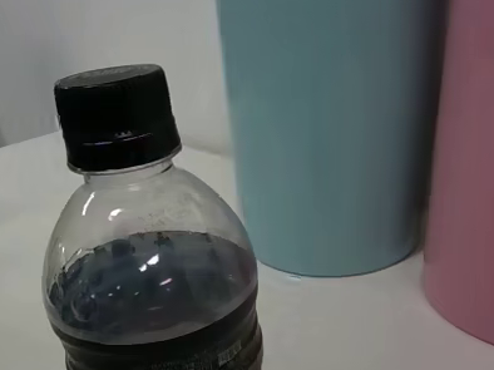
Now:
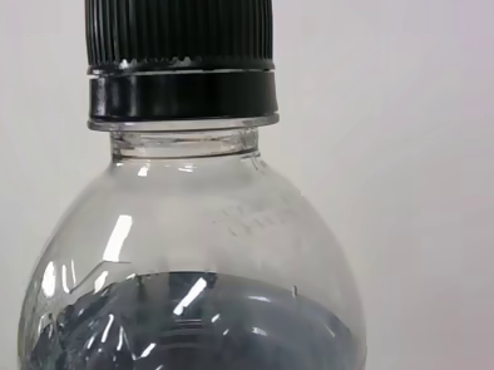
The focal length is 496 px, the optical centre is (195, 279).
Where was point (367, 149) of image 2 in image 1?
out of view
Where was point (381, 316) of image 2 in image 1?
out of view
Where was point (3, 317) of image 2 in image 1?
out of view
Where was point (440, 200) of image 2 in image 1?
out of view
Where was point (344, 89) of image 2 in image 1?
out of view
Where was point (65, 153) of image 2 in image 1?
out of view
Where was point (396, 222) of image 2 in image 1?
out of view
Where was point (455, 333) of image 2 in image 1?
out of view
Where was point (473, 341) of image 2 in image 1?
out of view
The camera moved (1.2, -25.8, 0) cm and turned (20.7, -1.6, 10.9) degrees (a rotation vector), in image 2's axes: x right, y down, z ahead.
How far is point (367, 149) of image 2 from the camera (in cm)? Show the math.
In image 1: out of view, so can't triangulate
Depth ≈ 34.1 cm
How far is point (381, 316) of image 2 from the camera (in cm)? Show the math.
In image 1: out of view, so can't triangulate
Depth ≈ 38.0 cm
